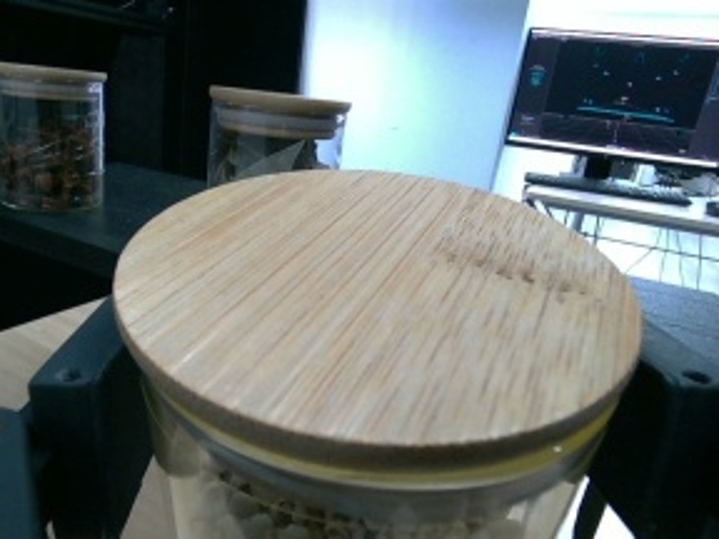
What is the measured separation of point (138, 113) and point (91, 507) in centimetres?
166.9

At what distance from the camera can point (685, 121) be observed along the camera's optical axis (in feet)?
5.60

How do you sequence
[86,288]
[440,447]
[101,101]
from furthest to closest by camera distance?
[86,288]
[101,101]
[440,447]

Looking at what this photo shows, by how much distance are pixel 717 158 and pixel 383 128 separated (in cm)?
100.3

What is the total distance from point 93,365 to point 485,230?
63 mm

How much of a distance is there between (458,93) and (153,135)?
0.97m

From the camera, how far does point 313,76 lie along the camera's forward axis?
1923mm

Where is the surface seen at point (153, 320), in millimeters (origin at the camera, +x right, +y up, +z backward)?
(-25, -6, -62)

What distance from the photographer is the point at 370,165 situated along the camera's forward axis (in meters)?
1.95

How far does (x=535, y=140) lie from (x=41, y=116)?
1.72m

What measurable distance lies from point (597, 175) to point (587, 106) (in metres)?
0.24

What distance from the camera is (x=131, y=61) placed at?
1485mm

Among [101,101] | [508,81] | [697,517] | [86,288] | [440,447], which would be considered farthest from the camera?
[508,81]

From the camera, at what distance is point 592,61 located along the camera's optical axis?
1.72 metres

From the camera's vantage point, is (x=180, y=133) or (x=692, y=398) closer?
(x=692, y=398)

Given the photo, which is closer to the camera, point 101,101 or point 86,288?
point 101,101

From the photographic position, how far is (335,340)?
0.06 m

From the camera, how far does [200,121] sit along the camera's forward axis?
1.64 metres

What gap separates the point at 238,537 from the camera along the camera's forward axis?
0.204ft

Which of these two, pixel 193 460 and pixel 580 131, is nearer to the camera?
pixel 193 460

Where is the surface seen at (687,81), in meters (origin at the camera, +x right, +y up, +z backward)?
(0.945, 0.546, -1.679)

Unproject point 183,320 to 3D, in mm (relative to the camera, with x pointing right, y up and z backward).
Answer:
(-21, -6, -63)

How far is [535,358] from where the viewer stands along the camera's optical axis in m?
0.06
